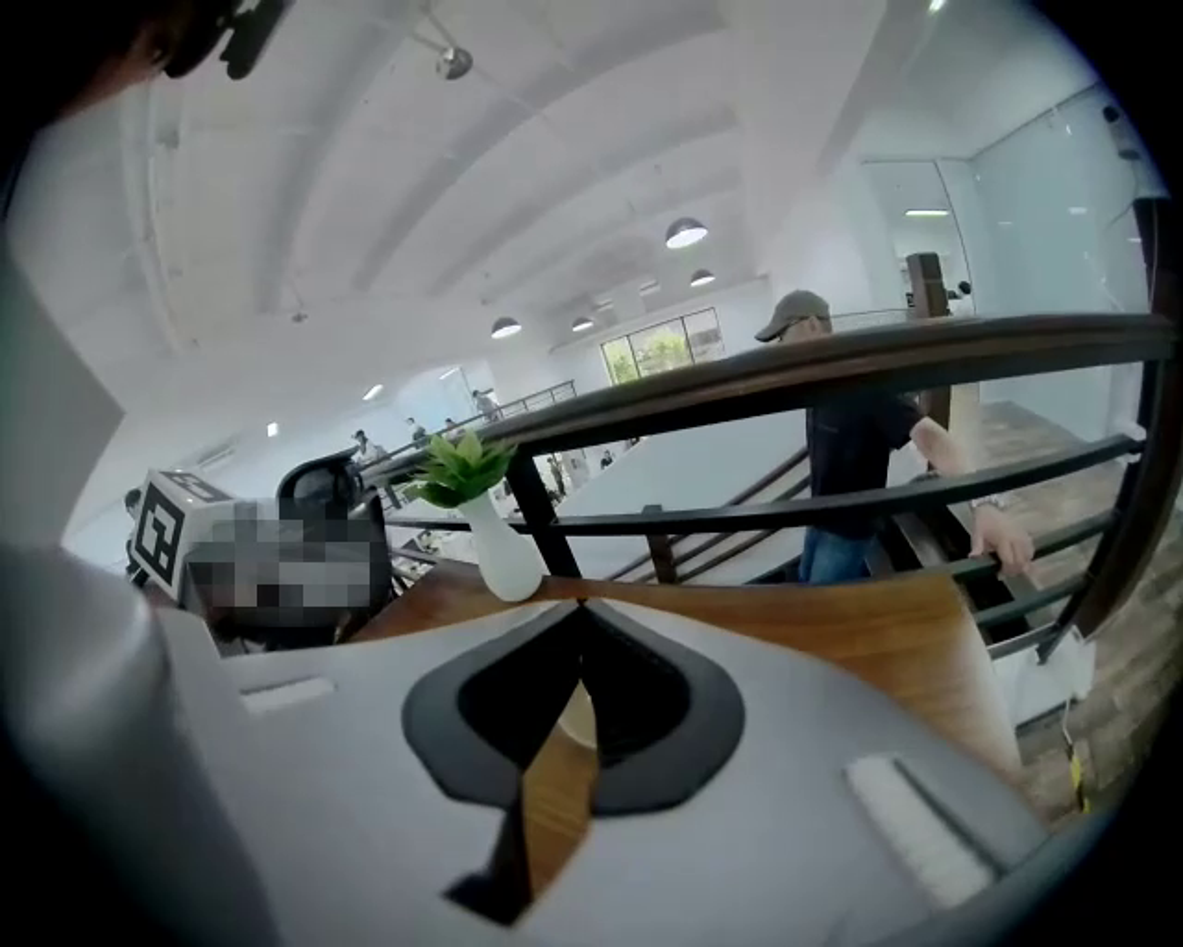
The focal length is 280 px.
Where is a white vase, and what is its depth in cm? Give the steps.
Pixel: (507, 557)
Endpoints: (478, 558), (525, 536)
Apparent span = √((525 − 478)² + (558 − 536)²) = 52 px
Physical span ≈ 9.1 cm
Distance = focal length × physical span / apparent span = 280 × 9.1 / 52 = 49.0 cm
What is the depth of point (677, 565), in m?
2.245
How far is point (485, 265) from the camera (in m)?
4.201
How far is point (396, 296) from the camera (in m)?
3.967
